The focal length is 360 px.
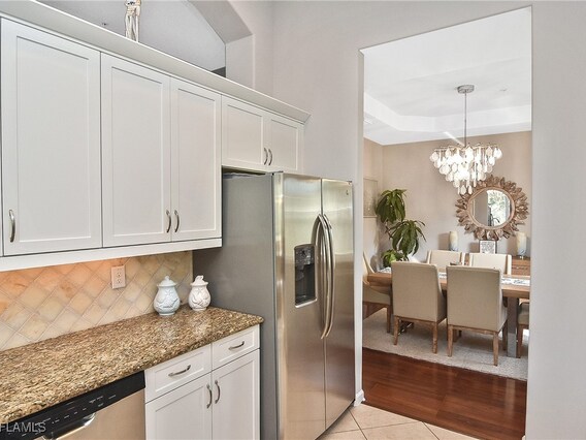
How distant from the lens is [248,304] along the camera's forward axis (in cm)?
223

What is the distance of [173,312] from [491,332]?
9.86ft

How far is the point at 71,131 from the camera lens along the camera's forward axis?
1555 millimetres

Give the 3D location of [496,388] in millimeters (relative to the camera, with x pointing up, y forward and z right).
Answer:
(-1447, 3040, 1749)

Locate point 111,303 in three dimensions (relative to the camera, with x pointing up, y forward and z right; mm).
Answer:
(-464, 2056, -1010)

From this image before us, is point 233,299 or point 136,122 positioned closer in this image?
point 136,122

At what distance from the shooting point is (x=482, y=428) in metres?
2.51

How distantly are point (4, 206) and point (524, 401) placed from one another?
3.58 meters

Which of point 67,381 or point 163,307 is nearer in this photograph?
point 67,381

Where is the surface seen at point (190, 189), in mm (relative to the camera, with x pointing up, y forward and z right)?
(172, 2068, -580)

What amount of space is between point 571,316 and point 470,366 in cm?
171

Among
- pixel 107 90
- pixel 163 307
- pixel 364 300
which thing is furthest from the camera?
pixel 364 300

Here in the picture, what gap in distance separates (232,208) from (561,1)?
2257 mm

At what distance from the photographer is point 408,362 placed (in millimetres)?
3627

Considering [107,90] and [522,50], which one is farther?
[522,50]

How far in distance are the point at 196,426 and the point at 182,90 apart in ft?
5.69

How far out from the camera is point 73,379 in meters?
1.34

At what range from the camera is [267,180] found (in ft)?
6.86

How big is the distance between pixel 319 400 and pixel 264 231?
3.89 feet

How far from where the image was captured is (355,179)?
110 inches

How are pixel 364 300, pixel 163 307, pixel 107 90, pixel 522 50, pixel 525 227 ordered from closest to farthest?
pixel 107 90 < pixel 163 307 < pixel 522 50 < pixel 364 300 < pixel 525 227

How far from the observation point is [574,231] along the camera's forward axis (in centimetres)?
201

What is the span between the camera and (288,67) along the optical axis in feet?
10.0
